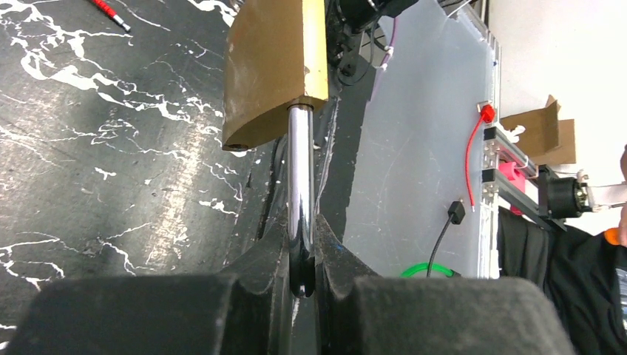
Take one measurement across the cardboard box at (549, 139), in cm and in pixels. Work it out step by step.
Actual size ≈ 38.0 cm
Edges: (529, 111), (567, 163)
Apparent size = √((567 - 529)² + (163 - 111)²) = 64 px
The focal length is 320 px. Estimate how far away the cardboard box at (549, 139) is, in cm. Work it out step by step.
Distance from the camera = focal length × actual size / apparent size = 320 × 38.0 / 64 = 190.0 cm
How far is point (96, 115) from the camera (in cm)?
27.8
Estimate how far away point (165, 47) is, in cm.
32.2
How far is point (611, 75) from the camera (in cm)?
187.7
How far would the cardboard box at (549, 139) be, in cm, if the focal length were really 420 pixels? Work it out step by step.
Distance from the camera = focal length × actual size / apparent size = 420 × 38.0 / 64 = 249.4 cm
